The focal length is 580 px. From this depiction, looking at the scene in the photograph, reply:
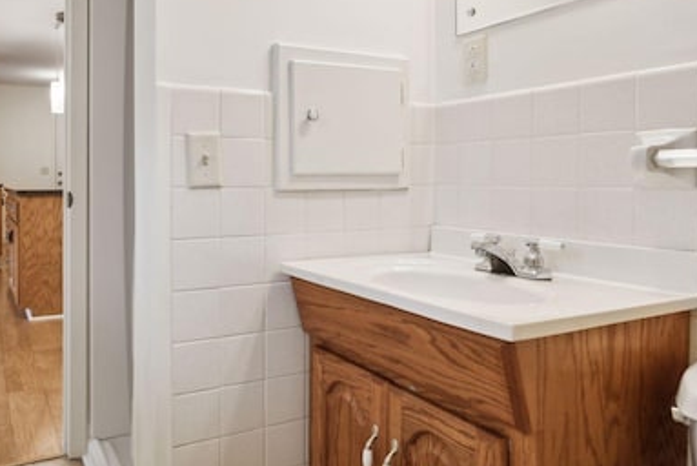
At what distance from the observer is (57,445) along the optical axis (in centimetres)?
210

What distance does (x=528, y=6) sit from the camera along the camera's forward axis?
1339 mm

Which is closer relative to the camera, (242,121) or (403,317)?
(403,317)

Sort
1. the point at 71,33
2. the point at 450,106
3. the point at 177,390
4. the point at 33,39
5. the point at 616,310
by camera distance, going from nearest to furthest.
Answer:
the point at 616,310 → the point at 177,390 → the point at 450,106 → the point at 71,33 → the point at 33,39

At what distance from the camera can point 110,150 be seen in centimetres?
200

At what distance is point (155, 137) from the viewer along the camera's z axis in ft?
3.79

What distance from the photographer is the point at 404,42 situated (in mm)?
1500

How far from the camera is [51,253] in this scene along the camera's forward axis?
12.6ft

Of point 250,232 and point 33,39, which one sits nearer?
point 250,232

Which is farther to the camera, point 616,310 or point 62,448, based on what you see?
point 62,448

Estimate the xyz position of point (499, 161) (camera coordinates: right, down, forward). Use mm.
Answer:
(347, -173, 1425)

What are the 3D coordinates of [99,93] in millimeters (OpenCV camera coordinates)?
(-894, -498, 1955)

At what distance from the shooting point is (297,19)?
1.32 m

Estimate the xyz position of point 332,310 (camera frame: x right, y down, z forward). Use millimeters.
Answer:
(-39, 157, 1224)

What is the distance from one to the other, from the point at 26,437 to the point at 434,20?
207cm

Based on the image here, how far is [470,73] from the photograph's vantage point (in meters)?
1.48

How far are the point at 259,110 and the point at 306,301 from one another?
438 millimetres

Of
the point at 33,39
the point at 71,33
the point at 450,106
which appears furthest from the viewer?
the point at 33,39

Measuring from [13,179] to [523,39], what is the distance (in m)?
7.91

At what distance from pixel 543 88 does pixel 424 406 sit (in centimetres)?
73

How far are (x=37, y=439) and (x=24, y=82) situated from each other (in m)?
6.88

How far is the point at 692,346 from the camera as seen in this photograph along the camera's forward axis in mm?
1127

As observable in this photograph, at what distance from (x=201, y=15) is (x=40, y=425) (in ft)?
6.17
